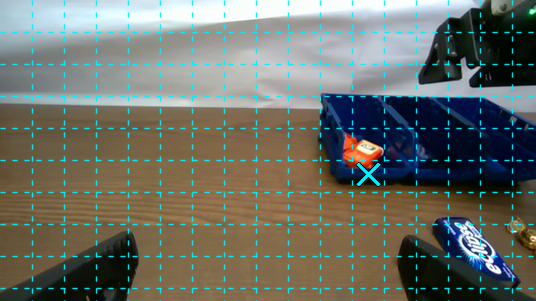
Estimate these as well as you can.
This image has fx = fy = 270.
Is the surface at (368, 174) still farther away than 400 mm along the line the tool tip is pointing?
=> No.
